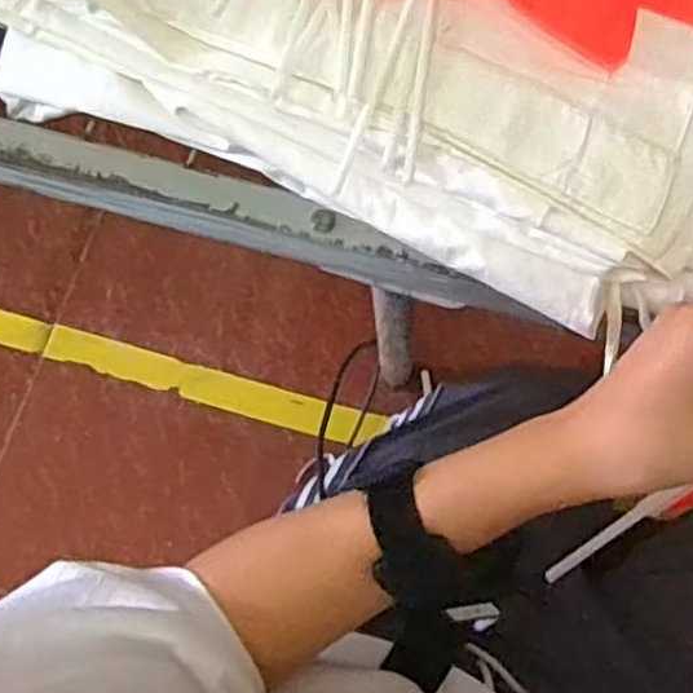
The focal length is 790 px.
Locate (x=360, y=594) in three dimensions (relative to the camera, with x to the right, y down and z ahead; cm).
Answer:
(0.7, 10.3, 34.9)

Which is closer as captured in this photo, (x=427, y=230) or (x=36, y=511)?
(x=427, y=230)

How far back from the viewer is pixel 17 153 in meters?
0.48

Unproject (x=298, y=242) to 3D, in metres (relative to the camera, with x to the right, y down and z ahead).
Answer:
(-0.027, -0.061, 0.456)

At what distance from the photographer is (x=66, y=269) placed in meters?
0.95

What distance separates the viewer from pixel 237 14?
40.0 centimetres

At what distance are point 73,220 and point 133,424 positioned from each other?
0.26 metres

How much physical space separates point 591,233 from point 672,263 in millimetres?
44

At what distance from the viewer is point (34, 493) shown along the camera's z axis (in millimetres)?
890

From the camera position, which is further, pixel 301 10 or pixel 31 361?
pixel 31 361

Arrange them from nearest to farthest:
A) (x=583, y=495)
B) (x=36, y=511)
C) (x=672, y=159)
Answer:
1. (x=583, y=495)
2. (x=672, y=159)
3. (x=36, y=511)

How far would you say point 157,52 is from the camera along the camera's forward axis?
0.41m

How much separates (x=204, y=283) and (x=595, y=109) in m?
0.61

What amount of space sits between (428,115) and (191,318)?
1.948 feet

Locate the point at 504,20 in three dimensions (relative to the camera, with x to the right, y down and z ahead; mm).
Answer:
(84, -173, 399)

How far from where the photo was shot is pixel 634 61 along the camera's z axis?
1.310 feet

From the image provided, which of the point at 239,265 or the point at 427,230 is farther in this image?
the point at 239,265

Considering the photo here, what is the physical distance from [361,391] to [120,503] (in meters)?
0.28

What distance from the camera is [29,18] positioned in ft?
1.43

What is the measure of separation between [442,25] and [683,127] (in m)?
0.14

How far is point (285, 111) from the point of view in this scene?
394mm

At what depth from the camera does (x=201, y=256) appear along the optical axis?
92.9cm

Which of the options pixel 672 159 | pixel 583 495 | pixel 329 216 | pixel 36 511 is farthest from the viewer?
pixel 36 511
